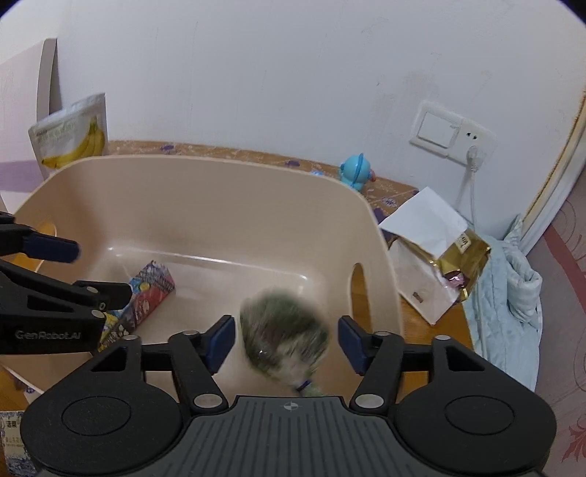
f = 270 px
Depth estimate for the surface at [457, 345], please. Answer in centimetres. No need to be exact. 8 cm
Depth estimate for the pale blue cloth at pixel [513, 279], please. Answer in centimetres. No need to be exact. 37 cm
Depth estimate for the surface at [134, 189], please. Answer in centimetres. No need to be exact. 23 cm
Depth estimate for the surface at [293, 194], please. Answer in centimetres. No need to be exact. 24 cm
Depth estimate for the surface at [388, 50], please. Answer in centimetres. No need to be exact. 33 cm
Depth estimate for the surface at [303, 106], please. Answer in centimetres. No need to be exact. 42 cm
